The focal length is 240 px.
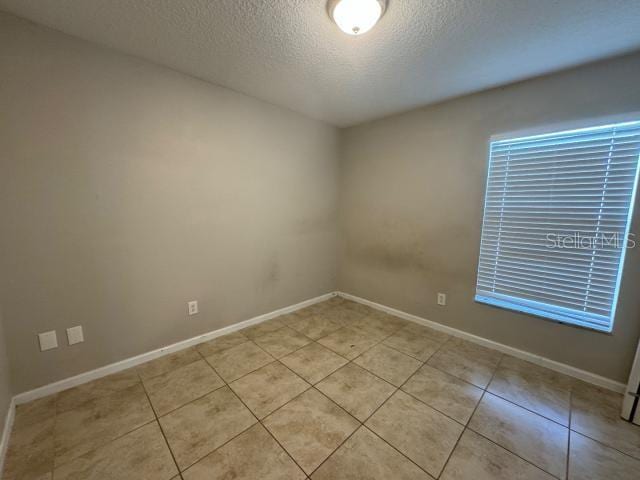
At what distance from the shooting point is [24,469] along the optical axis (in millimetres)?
1178

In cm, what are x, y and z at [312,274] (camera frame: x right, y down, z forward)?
(-10, 46, 327)

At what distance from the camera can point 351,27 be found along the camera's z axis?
135 cm

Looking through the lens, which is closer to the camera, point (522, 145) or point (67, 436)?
point (67, 436)

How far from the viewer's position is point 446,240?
8.20 ft

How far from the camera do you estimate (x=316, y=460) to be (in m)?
1.24

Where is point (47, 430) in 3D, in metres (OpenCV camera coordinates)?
(-1.55, 1.08, 1.38)

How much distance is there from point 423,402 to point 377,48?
94.4 inches

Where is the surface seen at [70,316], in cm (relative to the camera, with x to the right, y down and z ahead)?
(-172, 53, 168)

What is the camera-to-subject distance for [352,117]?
2.93 metres

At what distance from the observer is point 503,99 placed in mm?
2084

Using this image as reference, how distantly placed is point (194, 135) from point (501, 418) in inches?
120

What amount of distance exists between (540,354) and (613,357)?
16.0 inches

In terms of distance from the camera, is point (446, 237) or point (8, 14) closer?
point (8, 14)

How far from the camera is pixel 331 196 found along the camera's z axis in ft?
11.0

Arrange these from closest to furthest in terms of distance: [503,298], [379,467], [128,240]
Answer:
[379,467] < [128,240] < [503,298]

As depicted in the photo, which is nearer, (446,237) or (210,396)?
(210,396)

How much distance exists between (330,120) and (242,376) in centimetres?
292

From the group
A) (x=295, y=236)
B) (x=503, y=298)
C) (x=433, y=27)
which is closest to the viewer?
(x=433, y=27)

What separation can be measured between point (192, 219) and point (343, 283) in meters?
2.18

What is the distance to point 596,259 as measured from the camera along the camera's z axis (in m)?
1.79

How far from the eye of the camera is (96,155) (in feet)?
5.52

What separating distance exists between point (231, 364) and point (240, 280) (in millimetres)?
809
